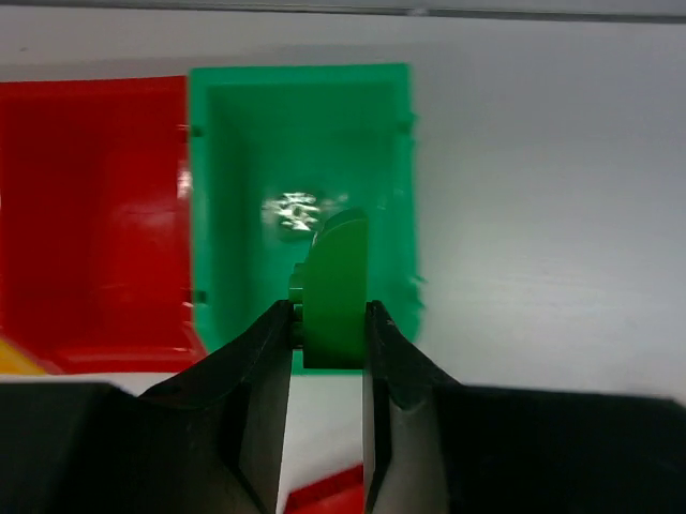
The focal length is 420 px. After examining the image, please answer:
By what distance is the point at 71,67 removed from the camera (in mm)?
319

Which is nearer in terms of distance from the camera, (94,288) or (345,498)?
(345,498)

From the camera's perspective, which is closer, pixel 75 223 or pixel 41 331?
pixel 41 331

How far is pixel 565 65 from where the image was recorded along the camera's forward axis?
1.001ft

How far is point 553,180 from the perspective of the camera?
0.303 metres

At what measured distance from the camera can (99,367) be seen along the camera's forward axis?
273 mm

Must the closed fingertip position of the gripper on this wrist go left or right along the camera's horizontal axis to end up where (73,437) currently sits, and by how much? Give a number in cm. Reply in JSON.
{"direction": "left", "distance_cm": 1.7}

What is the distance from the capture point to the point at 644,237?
30.0 cm

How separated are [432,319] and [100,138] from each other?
0.855 feet

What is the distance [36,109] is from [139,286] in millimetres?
129

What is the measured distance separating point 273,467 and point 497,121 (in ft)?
0.936

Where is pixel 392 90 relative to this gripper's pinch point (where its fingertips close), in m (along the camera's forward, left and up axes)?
(0.079, -0.035, 0.112)

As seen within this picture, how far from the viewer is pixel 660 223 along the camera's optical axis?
0.983 feet

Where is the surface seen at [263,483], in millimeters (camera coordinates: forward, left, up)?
(95, 17, -50)

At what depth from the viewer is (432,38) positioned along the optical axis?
1.015ft

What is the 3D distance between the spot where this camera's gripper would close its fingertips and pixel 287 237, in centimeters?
15.9

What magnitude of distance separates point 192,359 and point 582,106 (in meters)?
0.327

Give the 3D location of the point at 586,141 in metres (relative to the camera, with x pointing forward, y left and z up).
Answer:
(0.303, -0.181, 0.089)

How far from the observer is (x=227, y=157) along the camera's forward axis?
26.7 centimetres

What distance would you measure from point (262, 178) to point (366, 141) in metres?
0.079

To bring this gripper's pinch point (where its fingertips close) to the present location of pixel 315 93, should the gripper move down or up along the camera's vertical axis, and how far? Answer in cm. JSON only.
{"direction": "up", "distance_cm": 11.3}

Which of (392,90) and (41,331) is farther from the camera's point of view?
(41,331)

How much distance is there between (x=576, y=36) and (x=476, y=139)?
0.107m

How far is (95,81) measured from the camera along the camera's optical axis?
238mm

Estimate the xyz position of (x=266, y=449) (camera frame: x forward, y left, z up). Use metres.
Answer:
(0.099, 0.017, -0.044)

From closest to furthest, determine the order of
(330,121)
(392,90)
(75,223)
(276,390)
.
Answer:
(276,390) < (392,90) < (330,121) < (75,223)

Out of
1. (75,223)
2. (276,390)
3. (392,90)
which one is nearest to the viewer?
(276,390)
